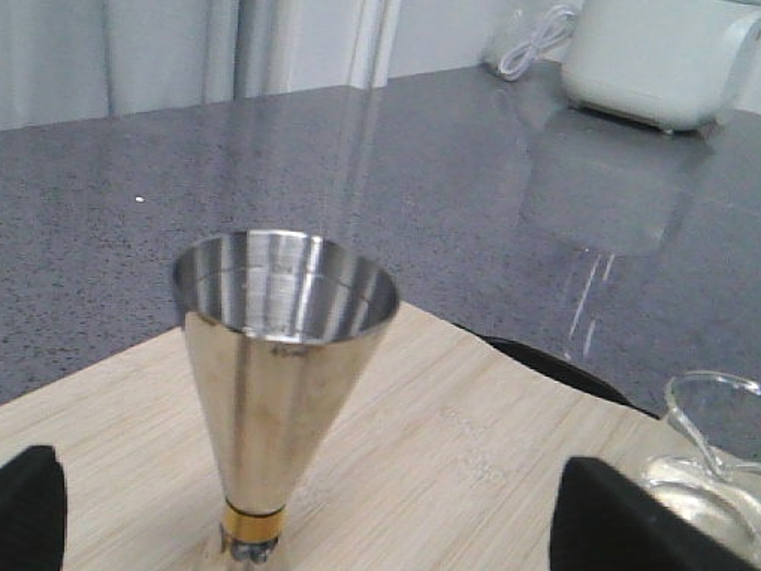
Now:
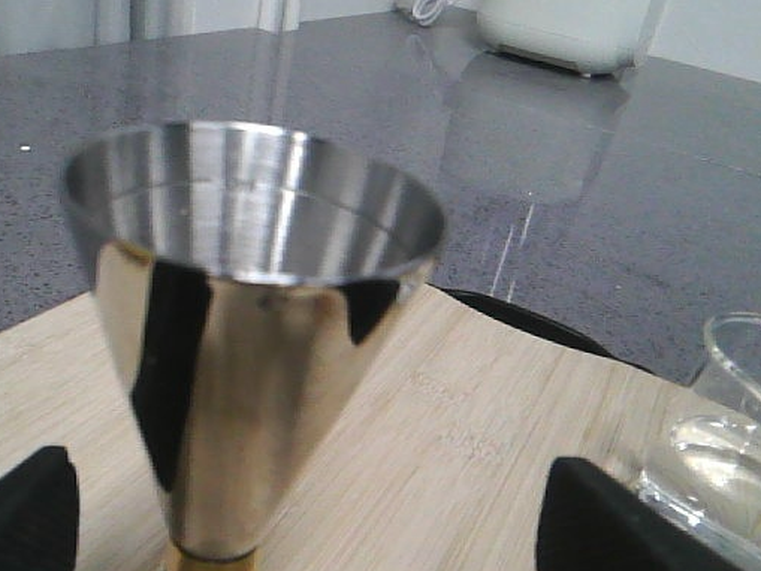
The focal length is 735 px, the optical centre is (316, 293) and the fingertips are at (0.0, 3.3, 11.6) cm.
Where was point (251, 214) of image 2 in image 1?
[286, 288]
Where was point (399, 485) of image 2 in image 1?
[416, 494]
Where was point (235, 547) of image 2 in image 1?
[266, 507]
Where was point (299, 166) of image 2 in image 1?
[316, 258]
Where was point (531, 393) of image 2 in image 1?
[544, 430]
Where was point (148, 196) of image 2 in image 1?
[220, 277]
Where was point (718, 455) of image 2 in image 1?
[688, 490]
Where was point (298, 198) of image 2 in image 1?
[315, 278]
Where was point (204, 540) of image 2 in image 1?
[245, 500]
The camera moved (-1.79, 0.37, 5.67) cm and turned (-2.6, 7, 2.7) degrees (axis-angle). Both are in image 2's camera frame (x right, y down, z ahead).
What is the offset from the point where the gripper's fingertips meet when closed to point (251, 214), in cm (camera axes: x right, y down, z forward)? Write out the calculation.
In image 1: (286, 288)
Lens distortion: small
With the camera's turn undone = (286, 288) rotated by (2.6, -7, -2.7) degrees = (194, 258)
Disparity in x = 194 − 251 = -57 px
Pixels from centre = 194 − 316 = -122 px
Depth = (focal length × move right − pixels from centre × move ahead) / disparity = (735 × (-1.79) − (-122) × 5.67) / (-57) = (-1315.65 − (-691.74)) / (-57) = -623.91 / (-57) = 10.9 cm
Right of the camera = (x − centre x) × depth / focal length = (251 − 316) × 10.9 / 735 = -1.0 cm
Down from the camera = (y − centre y) × depth / focal length = (214 − 293) × 10.9 / 735 = -1.2 cm
From the fingertips = (right, down, depth) − fingertips = (-1.0, -1.2, 10.9) − (0.0, 3.3, 11.6) = (-1.0, -4.5, -0.7) cm
Between the fingers? no
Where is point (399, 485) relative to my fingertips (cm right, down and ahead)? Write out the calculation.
In image 1: (416, 494)
Lens distortion: small
With the camera's turn undone = (416, 494) rotated by (2.6, -7, -2.7) degrees = (333, 454)
Disparity in x = 333 − 399 = -66 px
Pixels from centre = 333 − 316 = 17 px
Depth = (focal length × move right − pixels from centre × move ahead) / disparity = (735 × (-1.79) − 17 × 5.67) / (-66) = (-1315.65 − 96.39) / (-66) = -1412.04 / (-66) = 21.4 cm
Right of the camera = (x − centre x) × depth / focal length = (399 − 316) × 21.4 / 735 = 2.4 cm
Down from the camera = (y − centre y) × depth / focal length = (485 − 293) × 21.4 / 735 = 5.6 cm
From the fingertips = (right, down, depth) − fingertips = (2.4, 5.6, 21.4) − (0.0, 3.3, 11.6) = (2.4, 2.3, 9.8) cm
Between the fingers? no
